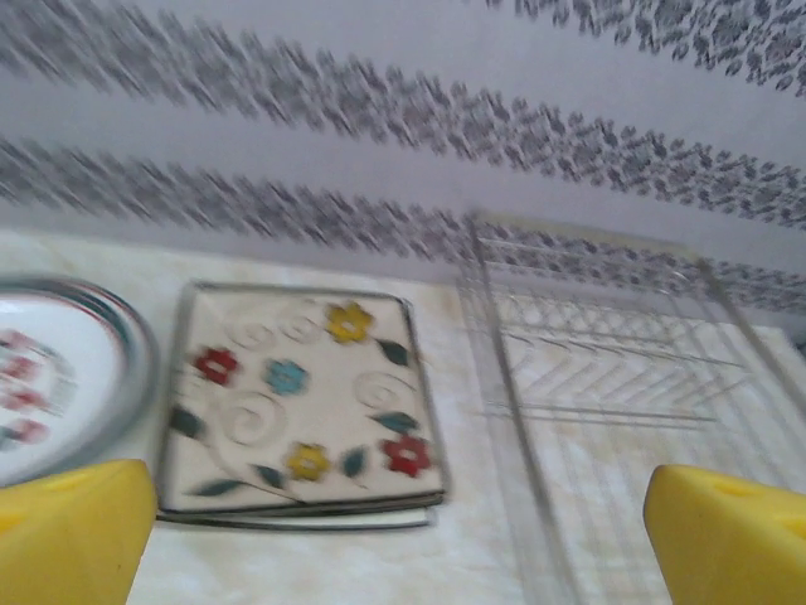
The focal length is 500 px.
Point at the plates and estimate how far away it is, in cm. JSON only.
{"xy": [300, 416], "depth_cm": 40.8}
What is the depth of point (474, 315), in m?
0.589
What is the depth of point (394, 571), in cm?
37.6
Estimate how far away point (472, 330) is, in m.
0.572
